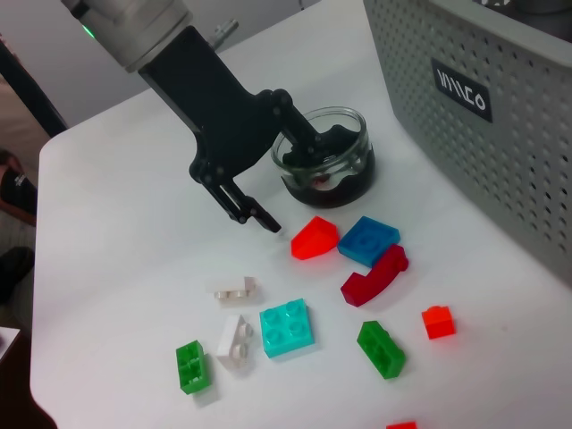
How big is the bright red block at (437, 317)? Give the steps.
Physical size ~ 1.8 cm
Endpoints: (435, 307), (442, 336)
Size in pixels = sqrt((442 - 435)**2 + (336 - 307)**2) = 30 px
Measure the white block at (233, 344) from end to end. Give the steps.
Physical size ~ 3.5 cm
Endpoints: (228, 368), (240, 315)
Size in pixels = sqrt((240 - 228)**2 + (368 - 315)**2) = 54 px
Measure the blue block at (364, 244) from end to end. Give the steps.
Physical size ~ 3.4 cm
Endpoints: (352, 258), (384, 224)
Size in pixels = sqrt((384 - 352)**2 + (258 - 224)**2) = 47 px
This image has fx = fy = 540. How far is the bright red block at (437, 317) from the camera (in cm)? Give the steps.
Distance = focal length * physical size / size in pixels = 540 * 1.8 / 30 = 32.4 cm
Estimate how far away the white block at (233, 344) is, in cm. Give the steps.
Distance = focal length * physical size / size in pixels = 540 * 3.5 / 54 = 35.0 cm
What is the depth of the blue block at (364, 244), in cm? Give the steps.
Distance = focal length * physical size / size in pixels = 540 * 3.4 / 47 = 39.1 cm
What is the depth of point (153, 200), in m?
0.523
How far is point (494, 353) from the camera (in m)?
0.304
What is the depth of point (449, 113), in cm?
33.5
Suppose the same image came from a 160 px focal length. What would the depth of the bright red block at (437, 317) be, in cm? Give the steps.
Distance = focal length * physical size / size in pixels = 160 * 1.8 / 30 = 9.6 cm
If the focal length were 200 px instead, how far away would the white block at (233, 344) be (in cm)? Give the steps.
Distance = focal length * physical size / size in pixels = 200 * 3.5 / 54 = 13.0 cm
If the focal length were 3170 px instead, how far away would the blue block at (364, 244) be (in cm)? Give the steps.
Distance = focal length * physical size / size in pixels = 3170 * 3.4 / 47 = 229.3 cm
